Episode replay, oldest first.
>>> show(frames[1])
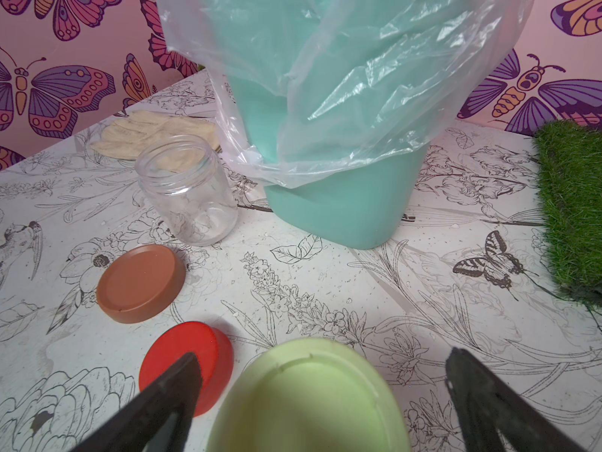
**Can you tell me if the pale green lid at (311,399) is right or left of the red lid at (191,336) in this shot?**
right

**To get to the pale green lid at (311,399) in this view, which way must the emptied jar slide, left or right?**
right

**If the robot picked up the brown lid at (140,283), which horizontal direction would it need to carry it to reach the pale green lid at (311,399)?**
right

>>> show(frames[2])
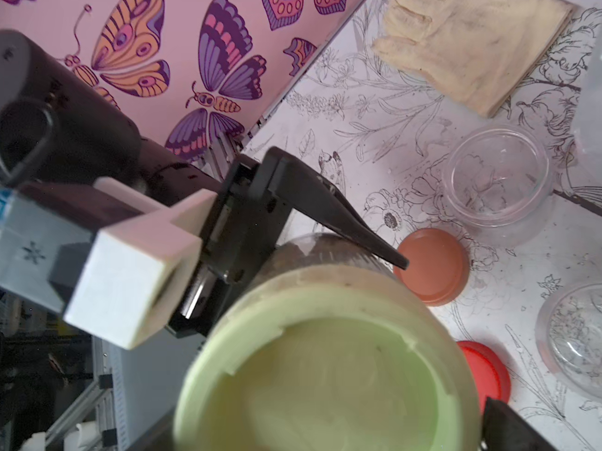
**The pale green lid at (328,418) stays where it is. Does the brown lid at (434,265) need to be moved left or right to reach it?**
left

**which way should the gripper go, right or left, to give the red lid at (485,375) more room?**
left

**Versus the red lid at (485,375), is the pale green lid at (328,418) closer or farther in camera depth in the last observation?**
closer

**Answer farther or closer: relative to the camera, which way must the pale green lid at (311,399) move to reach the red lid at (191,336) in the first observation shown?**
farther

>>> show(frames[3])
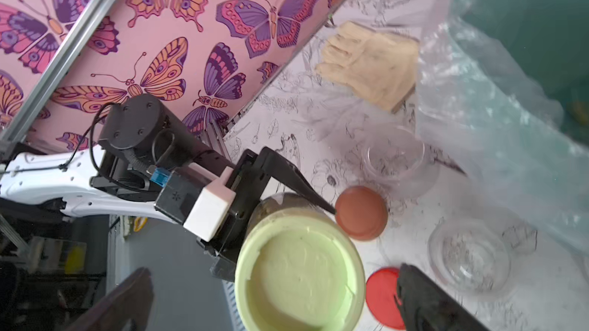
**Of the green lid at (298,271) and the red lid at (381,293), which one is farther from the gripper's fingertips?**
the red lid

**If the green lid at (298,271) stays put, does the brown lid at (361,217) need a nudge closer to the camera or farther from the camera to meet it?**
closer

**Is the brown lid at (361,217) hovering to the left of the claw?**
nope

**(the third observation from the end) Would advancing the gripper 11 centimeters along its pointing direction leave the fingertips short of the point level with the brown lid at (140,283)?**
yep

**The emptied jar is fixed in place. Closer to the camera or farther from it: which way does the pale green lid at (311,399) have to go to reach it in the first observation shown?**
farther

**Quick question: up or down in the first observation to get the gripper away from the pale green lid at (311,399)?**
up

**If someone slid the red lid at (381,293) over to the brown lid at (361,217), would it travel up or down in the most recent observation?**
up

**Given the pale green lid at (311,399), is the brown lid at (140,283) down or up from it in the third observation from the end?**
up

